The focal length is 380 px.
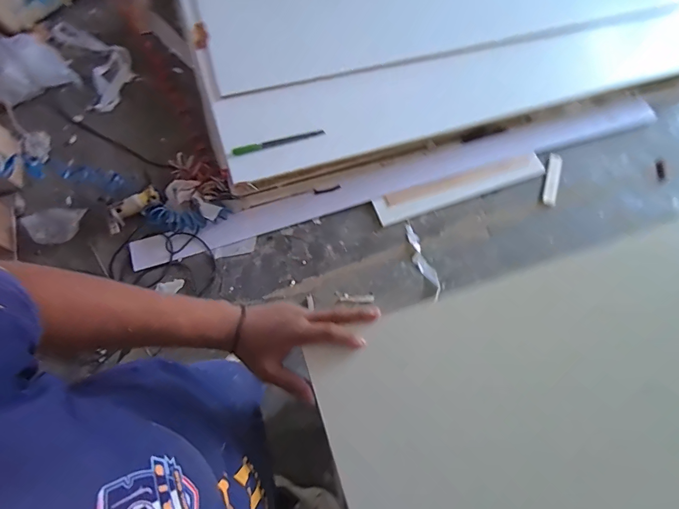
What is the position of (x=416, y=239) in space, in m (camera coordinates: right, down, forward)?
(0.316, -0.063, 1.575)

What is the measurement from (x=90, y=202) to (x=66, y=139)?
0.429 meters

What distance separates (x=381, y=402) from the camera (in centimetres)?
73.8

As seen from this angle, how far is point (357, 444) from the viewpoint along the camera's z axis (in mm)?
723

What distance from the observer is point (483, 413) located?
64.0 cm

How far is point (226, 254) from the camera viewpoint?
152.8cm

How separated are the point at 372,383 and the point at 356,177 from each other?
3.418ft

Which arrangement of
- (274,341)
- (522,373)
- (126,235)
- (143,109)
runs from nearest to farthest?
1. (274,341)
2. (522,373)
3. (126,235)
4. (143,109)

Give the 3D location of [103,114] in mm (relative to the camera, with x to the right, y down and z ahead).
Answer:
(-1085, -644, 1764)

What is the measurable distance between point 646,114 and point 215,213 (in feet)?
6.773

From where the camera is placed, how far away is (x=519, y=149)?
5.440ft

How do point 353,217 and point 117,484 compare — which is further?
point 353,217

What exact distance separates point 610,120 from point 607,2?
0.699 m

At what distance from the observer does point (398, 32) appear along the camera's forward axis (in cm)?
236.1

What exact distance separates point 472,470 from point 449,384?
5.46 inches

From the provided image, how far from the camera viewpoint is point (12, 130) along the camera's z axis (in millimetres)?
1708

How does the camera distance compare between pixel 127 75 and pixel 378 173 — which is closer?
pixel 378 173

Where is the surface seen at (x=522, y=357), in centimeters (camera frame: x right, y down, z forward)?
(30.7, 17.3, 64.3)

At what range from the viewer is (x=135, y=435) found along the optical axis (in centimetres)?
22.7

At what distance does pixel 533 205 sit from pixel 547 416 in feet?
4.209

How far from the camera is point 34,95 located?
1.762 metres

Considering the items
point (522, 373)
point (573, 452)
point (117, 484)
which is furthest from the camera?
point (522, 373)
